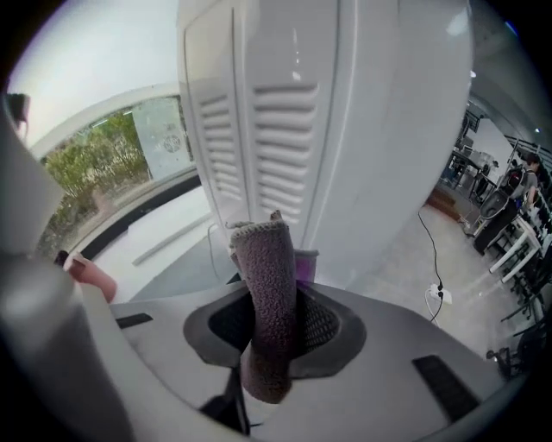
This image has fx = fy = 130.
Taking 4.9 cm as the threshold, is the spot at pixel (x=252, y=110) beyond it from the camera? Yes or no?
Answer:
yes
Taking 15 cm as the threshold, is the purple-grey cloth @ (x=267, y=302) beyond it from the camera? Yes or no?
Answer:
no
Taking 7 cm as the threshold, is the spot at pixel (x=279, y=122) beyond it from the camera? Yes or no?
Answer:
yes
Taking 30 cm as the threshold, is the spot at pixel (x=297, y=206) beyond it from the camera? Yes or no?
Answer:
no
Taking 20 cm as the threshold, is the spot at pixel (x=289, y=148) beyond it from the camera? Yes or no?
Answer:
no
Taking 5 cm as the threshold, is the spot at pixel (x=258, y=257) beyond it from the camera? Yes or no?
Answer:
yes
